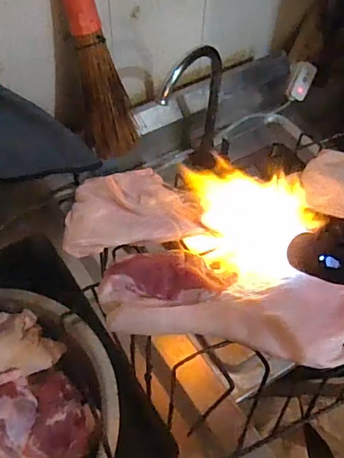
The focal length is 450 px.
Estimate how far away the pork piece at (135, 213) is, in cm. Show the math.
Opposite edges: (63, 236), (201, 210)
True span ≈ 14.3 cm
Apparent span = √((201 − 63)² + (236 − 210)²) = 140 px
Depth = focal length × true span ÷ apparent span = 450 × 14.3 ÷ 140 = 46.0 cm
